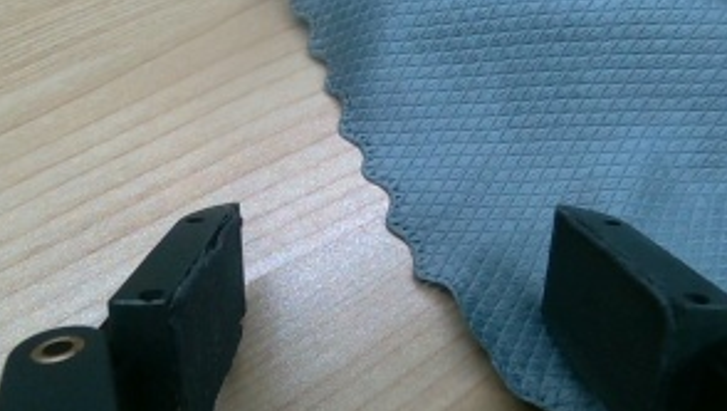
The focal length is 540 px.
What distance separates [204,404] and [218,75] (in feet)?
0.30

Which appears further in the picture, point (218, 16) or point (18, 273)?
point (218, 16)

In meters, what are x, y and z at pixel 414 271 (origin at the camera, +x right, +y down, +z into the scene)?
(0.010, 0.014, 0.111)

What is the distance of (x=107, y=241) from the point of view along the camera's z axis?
0.11m

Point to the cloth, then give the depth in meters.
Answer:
[562, 112], 0.112 meters

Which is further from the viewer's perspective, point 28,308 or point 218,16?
point 218,16

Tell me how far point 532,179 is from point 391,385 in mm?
48

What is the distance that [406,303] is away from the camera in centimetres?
10.8

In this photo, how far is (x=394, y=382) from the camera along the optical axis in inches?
3.93

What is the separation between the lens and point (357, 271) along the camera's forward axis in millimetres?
111

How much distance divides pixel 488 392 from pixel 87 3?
0.15 metres

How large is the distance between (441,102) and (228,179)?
0.165 ft

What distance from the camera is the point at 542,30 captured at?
0.366 ft

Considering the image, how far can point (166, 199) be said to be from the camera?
11.9 cm

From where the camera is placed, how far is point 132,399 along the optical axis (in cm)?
6.5

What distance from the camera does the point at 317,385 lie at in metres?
0.10

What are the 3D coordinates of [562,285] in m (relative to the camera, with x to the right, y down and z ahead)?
(0.032, 0.013, 0.086)
